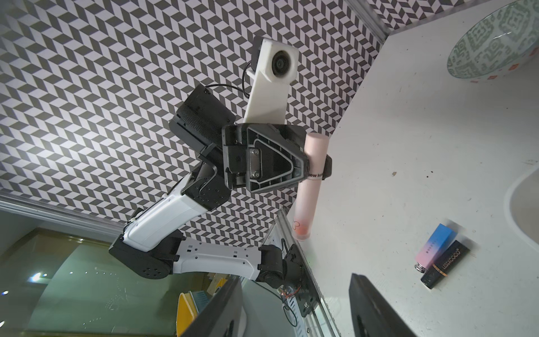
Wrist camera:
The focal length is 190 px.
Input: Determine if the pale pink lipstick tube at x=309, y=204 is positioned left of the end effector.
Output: no
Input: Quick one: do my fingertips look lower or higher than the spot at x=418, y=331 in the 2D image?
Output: higher
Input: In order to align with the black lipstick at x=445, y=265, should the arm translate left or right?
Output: right
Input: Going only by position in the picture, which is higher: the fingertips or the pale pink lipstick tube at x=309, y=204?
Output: the pale pink lipstick tube at x=309, y=204
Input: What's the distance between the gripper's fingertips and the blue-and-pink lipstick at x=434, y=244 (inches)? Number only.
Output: 12.0
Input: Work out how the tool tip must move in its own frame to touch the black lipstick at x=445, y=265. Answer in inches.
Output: 9.0 right / 5.5 down / 5.1 forward
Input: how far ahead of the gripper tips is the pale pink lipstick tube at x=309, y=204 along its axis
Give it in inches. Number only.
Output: 2.9
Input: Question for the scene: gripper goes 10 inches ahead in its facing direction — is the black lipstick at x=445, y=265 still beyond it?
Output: no
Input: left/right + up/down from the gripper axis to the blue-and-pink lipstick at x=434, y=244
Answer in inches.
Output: 8.9 right / 5.1 down
